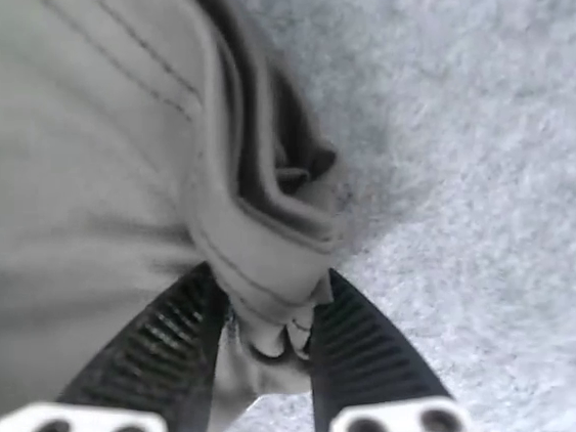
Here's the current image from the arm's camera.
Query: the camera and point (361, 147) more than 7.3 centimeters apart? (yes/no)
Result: Yes
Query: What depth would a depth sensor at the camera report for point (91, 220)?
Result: 11.4 centimeters
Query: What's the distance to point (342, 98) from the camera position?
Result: 9.4 centimeters
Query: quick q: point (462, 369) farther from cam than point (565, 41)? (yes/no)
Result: Yes
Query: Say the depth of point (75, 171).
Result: 10.8 centimeters
